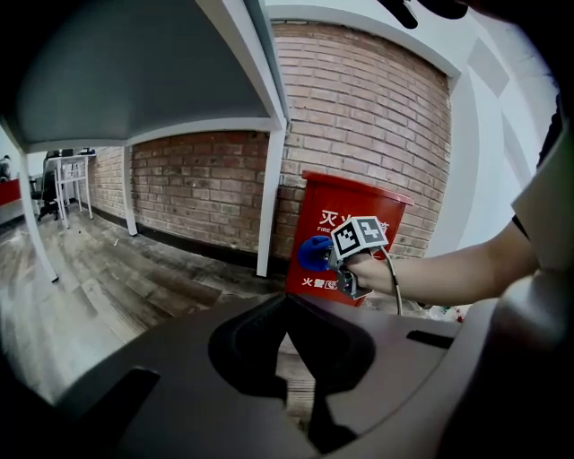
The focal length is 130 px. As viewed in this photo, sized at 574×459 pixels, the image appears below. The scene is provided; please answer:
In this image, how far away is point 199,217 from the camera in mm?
683

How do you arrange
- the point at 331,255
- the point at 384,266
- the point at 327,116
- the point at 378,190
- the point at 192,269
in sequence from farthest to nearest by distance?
the point at 192,269, the point at 327,116, the point at 378,190, the point at 331,255, the point at 384,266

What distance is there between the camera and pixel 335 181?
340mm

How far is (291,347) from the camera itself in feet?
1.22

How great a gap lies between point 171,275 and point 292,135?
2.913ft

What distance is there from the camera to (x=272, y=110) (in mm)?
299

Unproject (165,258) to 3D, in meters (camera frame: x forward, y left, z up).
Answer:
(0.645, 0.721, -0.188)

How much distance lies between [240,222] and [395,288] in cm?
65.2

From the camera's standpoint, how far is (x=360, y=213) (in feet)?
1.20

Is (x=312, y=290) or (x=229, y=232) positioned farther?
(x=229, y=232)

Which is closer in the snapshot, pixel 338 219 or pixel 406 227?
pixel 338 219

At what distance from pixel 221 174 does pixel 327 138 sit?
51.1 cm

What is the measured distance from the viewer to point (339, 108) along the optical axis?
1.487 feet

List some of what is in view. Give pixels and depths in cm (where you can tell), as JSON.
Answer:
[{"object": "grey tabletop", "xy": [135, 81]}, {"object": "white table leg", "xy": [269, 197], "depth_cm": 53.5}, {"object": "box", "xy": [346, 215]}, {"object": "cloth", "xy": [314, 253], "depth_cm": 37.8}]

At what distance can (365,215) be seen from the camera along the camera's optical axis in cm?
36.6

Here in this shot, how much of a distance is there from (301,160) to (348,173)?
0.21 meters

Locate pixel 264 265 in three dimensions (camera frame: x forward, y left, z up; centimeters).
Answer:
(64.6, 10.7, -18.9)

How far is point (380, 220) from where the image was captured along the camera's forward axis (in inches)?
14.35
